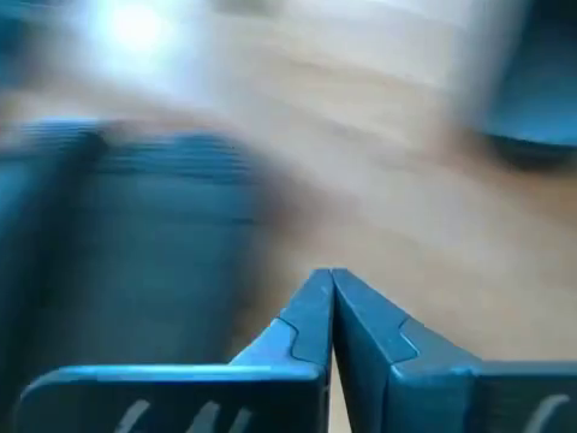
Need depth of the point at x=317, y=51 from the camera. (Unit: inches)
Roughly 11.9 inches from the viewpoint.
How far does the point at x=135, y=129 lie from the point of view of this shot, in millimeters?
Close to 369 millimeters.
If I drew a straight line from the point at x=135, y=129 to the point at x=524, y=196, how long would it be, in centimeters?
Approximately 32.4 centimeters.
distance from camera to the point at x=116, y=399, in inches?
I'd say 1.4 inches.
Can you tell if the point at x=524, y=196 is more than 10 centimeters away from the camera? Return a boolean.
True
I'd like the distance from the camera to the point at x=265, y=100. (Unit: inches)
Around 12.2 inches.
